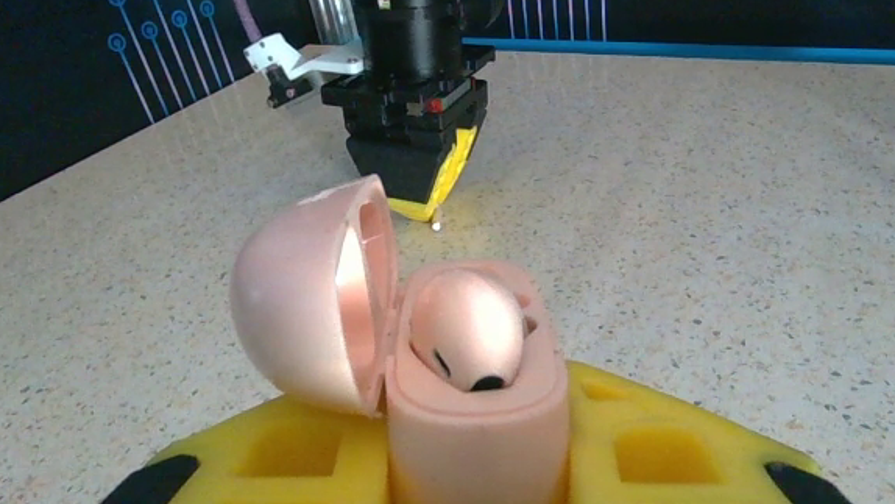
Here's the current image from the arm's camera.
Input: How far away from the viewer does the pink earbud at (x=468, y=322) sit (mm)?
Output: The depth is 64mm.
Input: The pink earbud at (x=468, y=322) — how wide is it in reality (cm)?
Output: Close to 1.3cm.
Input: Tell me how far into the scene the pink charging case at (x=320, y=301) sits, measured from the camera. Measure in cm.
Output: I'd say 5.8cm.
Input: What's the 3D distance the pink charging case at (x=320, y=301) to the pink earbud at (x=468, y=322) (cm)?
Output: I get 1.6cm.
